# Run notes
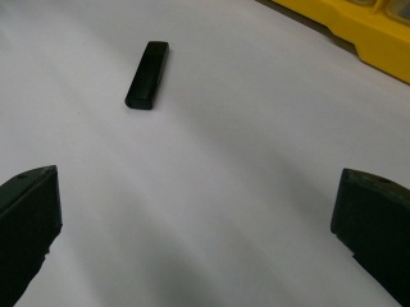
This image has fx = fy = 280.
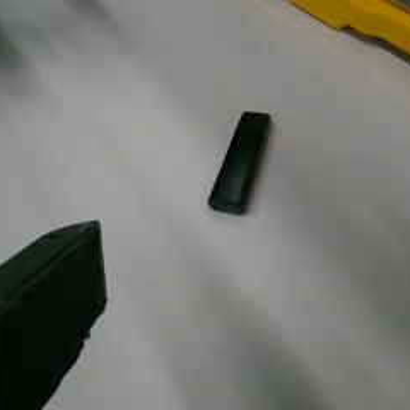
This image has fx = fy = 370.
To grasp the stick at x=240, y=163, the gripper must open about 2 centimeters.
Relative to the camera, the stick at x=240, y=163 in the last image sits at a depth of 18 centimeters.
